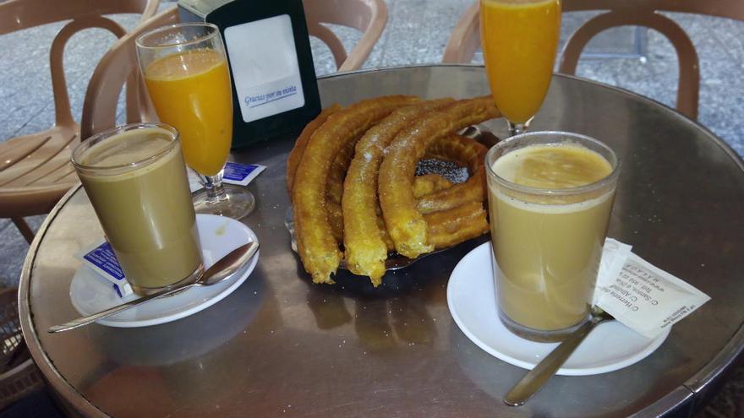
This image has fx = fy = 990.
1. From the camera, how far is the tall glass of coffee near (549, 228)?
~58.4cm
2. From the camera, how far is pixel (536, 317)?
~60.9cm
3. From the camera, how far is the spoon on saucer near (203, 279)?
~67.8cm
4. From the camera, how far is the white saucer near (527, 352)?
~59.8cm
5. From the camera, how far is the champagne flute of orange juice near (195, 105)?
~76.7cm
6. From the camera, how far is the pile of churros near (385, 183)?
~70.4cm
